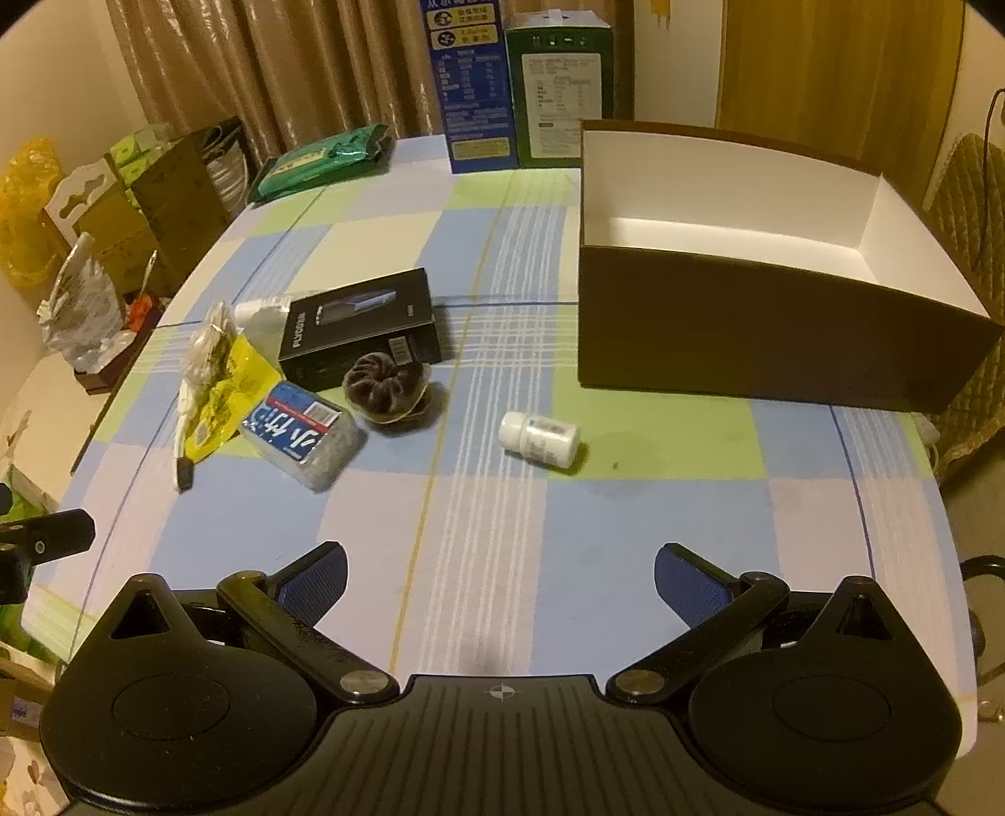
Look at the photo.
### Is the strip of image to the left of the green wipes pack wider than the strip to its right?
A: no B: yes
A

### If a laser dot intended for the yellow packet at (230, 393) fell on the brown scrunchie, would the dot be off to the right or left of where it should be?
A: left B: right
B

### If the open brown box at (752, 277) were nudged toward the picture's centre line, which way would it travel, left or right?
A: left B: right
A

### Suppose you list the objects from nearest to farthest relative to the camera. Is the yellow packet at (230, 393) listed later than the green wipes pack?
A: no B: yes
A

### Which of the two gets the smaller horizontal pixel coordinate, the white pill bottle at (539, 437) or the brown scrunchie?
A: the white pill bottle B: the brown scrunchie
B

